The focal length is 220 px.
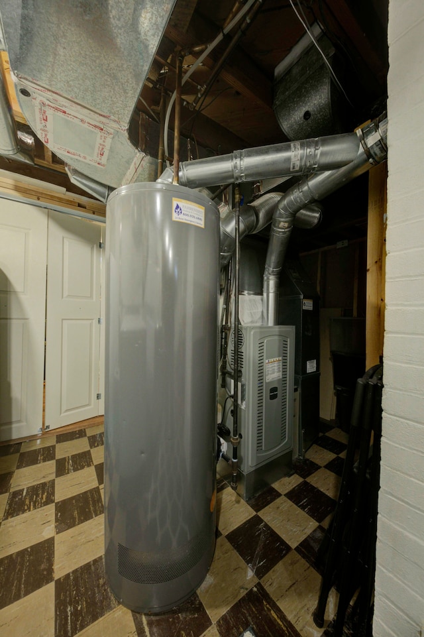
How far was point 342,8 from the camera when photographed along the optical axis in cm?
97

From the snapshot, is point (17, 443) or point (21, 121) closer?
point (21, 121)

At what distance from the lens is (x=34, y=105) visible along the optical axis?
3.48 ft

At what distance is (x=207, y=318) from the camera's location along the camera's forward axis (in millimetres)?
938

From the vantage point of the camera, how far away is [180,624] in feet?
2.90

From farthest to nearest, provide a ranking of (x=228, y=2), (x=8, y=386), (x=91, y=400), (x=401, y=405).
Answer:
(x=91, y=400)
(x=8, y=386)
(x=228, y=2)
(x=401, y=405)

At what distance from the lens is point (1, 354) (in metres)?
2.01

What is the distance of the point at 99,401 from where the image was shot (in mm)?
2512

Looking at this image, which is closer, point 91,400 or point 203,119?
point 203,119

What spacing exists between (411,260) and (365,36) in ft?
4.30

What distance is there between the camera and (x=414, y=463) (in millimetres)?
643

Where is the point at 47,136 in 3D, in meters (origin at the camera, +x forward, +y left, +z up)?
(1.23, 0.93, 1.02)

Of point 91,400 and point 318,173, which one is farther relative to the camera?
point 91,400

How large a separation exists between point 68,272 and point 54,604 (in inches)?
92.5

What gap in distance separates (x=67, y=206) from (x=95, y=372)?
1.79 m

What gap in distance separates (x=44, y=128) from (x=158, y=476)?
1824 millimetres

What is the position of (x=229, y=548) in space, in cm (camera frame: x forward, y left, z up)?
(119, -10, -125)

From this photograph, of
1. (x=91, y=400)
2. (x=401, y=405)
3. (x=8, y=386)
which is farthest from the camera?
(x=91, y=400)

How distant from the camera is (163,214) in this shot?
828mm

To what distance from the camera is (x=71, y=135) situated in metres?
1.21

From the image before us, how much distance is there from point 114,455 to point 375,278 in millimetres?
1533

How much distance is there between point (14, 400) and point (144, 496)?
2020 mm

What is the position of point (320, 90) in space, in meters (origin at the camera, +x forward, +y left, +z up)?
(1.19, -0.59, 1.24)
